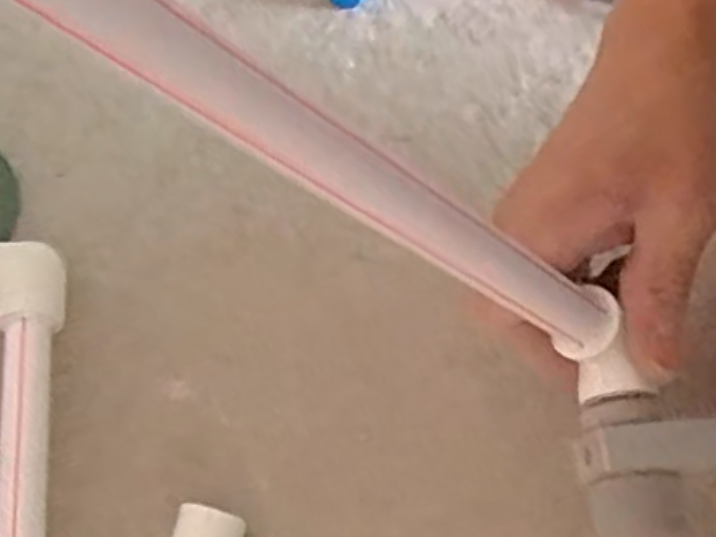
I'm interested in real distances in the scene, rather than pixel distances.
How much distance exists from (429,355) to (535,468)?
2.88 inches

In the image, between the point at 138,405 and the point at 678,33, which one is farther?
the point at 138,405

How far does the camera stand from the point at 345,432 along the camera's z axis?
0.435 meters

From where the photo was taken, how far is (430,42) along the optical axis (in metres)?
0.526

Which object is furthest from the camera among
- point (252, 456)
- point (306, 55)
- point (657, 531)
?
point (306, 55)

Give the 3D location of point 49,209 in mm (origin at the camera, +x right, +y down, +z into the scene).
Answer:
(-156, -30, 459)

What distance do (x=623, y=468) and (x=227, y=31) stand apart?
0.326 m

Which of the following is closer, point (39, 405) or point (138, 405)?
point (39, 405)

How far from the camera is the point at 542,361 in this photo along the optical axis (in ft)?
1.172

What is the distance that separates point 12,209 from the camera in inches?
18.04

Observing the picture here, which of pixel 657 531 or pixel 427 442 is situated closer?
pixel 657 531

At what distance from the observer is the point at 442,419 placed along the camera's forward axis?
1.447ft

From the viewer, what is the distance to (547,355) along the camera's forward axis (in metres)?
0.356

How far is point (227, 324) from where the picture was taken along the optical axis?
1.500ft

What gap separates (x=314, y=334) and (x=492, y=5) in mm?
223

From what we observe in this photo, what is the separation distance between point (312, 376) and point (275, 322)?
0.034 metres

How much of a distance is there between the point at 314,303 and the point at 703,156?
20.3 cm

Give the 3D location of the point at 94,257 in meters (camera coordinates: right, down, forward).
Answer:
(-0.131, -0.005, 0.452)

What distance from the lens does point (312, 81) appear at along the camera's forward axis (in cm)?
50.9

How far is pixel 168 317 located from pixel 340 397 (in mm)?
94

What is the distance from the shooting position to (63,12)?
17.4 cm

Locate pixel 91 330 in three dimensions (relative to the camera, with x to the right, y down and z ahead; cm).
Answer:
(-12.9, 3.0, 43.9)

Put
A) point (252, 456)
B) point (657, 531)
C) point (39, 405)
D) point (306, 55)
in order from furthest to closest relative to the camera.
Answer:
point (306, 55) > point (252, 456) > point (39, 405) > point (657, 531)
